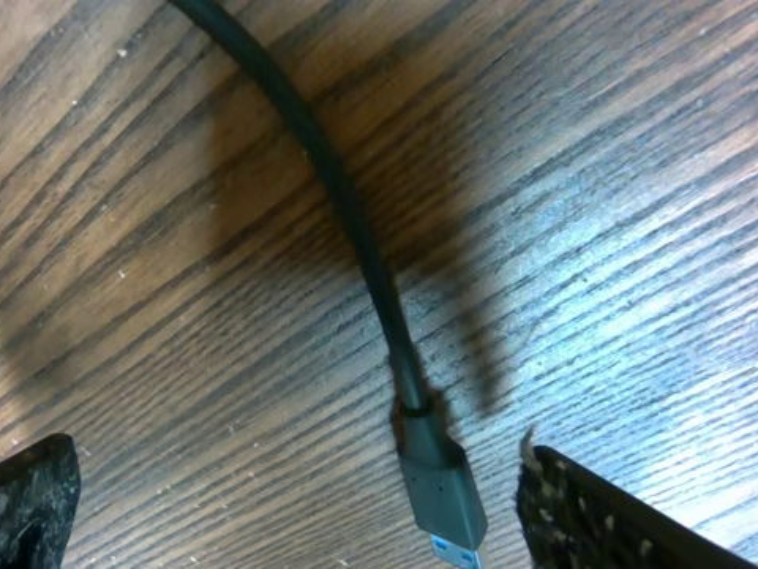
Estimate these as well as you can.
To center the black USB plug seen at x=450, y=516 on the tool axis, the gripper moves 31 millimeters right and 17 millimeters down.
